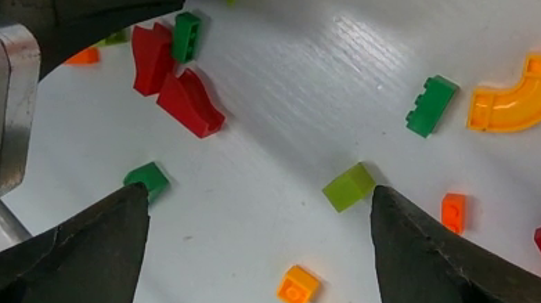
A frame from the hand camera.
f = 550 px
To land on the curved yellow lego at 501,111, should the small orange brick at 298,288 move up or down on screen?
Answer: up
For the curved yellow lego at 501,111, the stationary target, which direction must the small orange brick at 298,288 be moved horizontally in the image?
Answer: right
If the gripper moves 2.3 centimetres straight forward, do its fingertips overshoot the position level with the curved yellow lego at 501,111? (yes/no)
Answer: no
